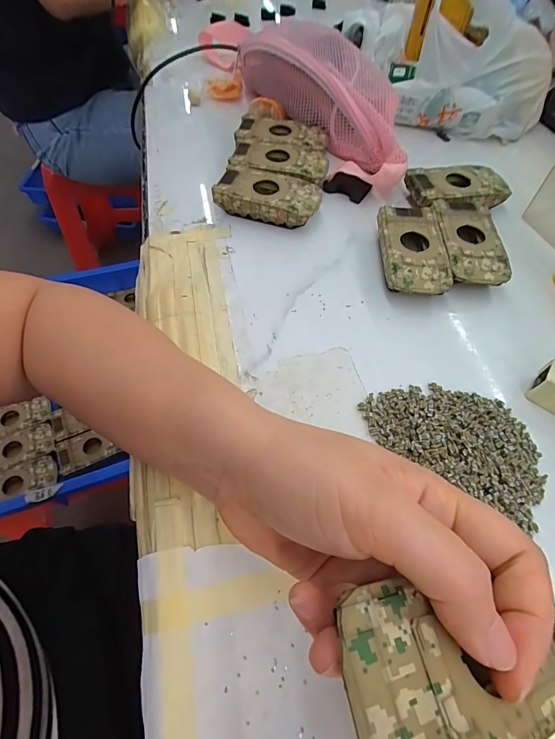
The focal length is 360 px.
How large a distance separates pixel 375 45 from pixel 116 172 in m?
0.60

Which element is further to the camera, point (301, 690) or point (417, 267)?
point (417, 267)

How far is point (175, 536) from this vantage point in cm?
20.4

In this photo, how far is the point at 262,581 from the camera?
0.640 ft

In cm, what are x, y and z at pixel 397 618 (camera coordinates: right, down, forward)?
(3.6, 7.5, 11.1)

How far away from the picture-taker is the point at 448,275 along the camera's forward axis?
29.2cm

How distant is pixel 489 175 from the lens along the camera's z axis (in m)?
0.36

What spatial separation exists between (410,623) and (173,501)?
0.14m

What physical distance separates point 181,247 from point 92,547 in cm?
32.1

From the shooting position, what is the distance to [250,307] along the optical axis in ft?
0.98

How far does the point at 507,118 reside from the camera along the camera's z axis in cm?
42.7

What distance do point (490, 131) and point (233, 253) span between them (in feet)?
1.18

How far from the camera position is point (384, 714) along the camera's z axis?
3.79 inches

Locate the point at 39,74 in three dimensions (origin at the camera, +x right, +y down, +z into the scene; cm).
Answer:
(-48.7, -60.3, 74.5)

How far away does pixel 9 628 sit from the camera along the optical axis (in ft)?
0.81

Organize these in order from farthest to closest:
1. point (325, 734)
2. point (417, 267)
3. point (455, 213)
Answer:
point (455, 213), point (417, 267), point (325, 734)

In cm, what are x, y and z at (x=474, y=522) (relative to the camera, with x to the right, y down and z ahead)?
(7.3, 5.7, 13.5)

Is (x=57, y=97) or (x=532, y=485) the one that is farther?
(x=57, y=97)

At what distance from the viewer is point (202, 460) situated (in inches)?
6.17

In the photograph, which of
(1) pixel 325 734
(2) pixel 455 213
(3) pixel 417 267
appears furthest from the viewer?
(2) pixel 455 213

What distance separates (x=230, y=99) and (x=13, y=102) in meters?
0.60

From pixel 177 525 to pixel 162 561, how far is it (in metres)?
0.02

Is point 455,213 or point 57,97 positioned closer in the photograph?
point 455,213
